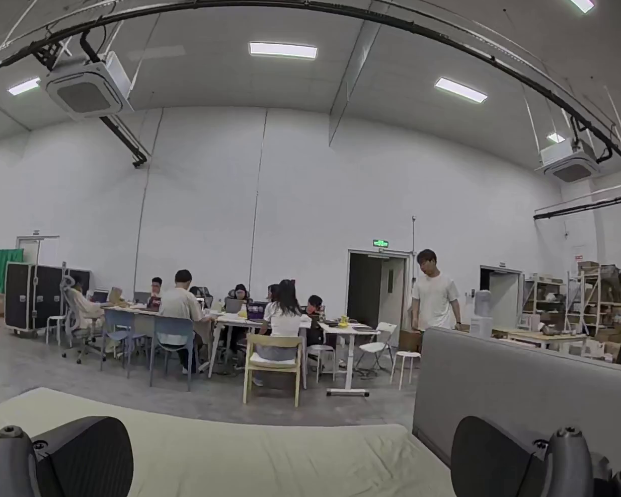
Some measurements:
Measured in 3D, the distance from the spot at x=355, y=388 to the spot at x=361, y=292 is 3.97 m.
Out of the spot at x=502, y=390 and the spot at x=361, y=292, closest to the camera is the spot at x=502, y=390.
Looking through the camera, the spot at x=256, y=135 is about 6.44 m away.
Along the camera's viewing axis, the spot at x=169, y=454 is 0.76 m out.
The spot at x=55, y=325 lies at roughly 3.71 m from the camera.
The spot at x=249, y=99 has a depth from the camera of 6.30 m.
The spot at x=355, y=388 sits 3.26 m from the camera.
